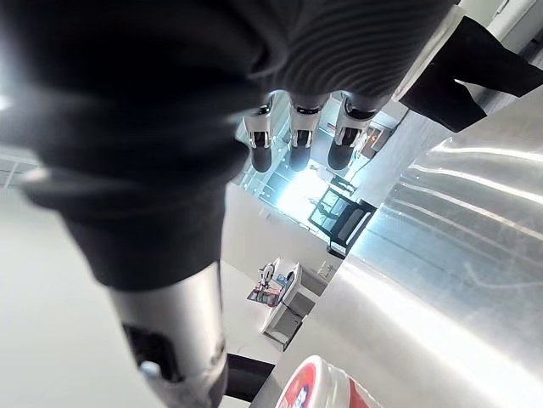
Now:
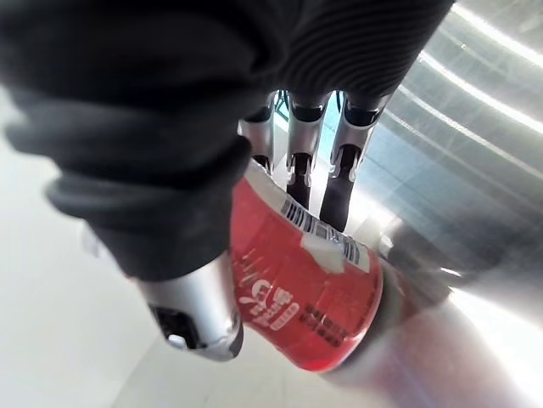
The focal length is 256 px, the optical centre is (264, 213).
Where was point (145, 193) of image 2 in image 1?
on the gripper
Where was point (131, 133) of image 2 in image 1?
on the gripper
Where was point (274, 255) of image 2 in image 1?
out of view
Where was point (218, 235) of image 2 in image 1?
on the gripper
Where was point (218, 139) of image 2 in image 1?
on the gripper
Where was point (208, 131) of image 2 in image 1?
on the gripper
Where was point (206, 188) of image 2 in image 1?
on the gripper
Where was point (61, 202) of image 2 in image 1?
on the gripper
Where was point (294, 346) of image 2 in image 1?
out of view
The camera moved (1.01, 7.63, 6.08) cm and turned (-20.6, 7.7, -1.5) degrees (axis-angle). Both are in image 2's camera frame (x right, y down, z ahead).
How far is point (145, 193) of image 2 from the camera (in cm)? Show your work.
Same point in image 1: it moves with the camera, so can't triangulate
Depth by eye ~ 5.4 cm
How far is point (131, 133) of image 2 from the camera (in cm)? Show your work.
Same point in image 1: it moves with the camera, so can't triangulate
Depth by eye ~ 4.7 cm
